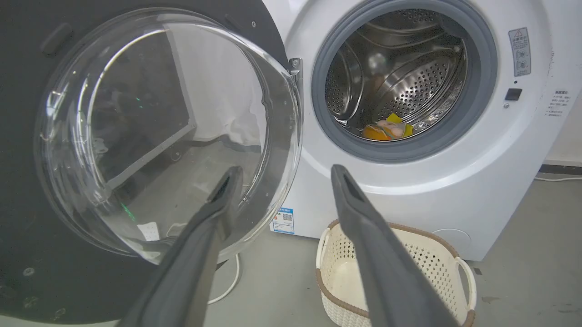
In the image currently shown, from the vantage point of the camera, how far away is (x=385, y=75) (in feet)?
2.494

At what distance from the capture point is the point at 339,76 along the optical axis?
0.797m

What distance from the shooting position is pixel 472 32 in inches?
13.97

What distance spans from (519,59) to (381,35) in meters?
0.400

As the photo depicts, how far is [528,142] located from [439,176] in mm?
170

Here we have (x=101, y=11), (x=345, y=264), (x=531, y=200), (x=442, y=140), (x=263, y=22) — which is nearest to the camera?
(x=101, y=11)

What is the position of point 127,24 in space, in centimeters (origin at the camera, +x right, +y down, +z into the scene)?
(-14.3, -11.9, 19.0)

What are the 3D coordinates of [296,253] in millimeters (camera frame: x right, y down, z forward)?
(23, 293, 681)

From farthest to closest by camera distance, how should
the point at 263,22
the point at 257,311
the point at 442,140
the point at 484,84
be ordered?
the point at 257,311 > the point at 442,140 > the point at 484,84 > the point at 263,22

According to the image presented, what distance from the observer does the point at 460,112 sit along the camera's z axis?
442 millimetres

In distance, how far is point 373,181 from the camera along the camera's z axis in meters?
0.550

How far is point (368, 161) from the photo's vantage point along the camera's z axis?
53.0 centimetres

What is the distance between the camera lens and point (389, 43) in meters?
0.701

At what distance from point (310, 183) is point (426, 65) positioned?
0.535m

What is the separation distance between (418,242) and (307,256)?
0.308 m

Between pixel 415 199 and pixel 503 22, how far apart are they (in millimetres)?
377

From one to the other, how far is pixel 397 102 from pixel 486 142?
376mm

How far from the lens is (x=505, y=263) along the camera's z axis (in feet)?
1.974

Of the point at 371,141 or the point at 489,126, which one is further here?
the point at 371,141

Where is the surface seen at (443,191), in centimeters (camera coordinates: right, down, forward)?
(35.2, 7.6, 50.0)

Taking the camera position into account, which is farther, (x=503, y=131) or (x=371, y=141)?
(x=371, y=141)

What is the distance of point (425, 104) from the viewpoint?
687mm
